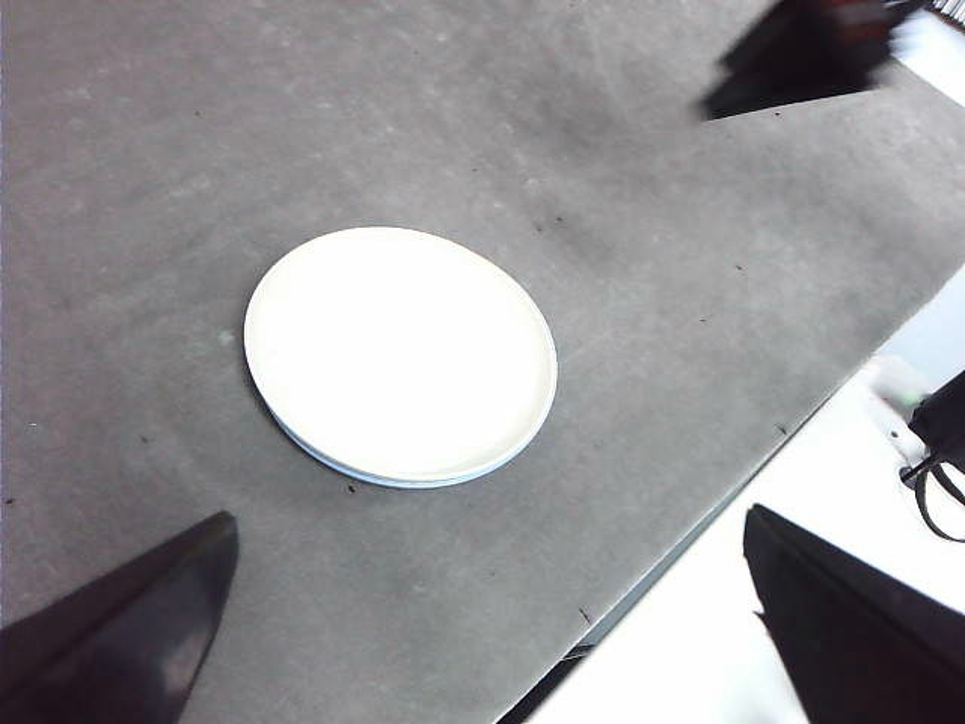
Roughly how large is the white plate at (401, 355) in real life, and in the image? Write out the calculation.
True span: about 21.1 cm
Edges: (256, 287), (539, 428)
Span in the image = sqrt((539 - 256)^2 + (428 - 287)^2) = 316 px
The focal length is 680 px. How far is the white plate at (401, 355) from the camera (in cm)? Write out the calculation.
Depth = focal length * true span / span in the image = 680 * 21.1 / 316 = 45.4 cm
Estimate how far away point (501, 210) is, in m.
0.58
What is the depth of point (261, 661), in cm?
35.7
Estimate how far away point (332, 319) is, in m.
0.47
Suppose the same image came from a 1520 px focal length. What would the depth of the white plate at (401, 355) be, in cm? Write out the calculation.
Depth = focal length * true span / span in the image = 1520 * 21.1 / 316 = 101.5 cm
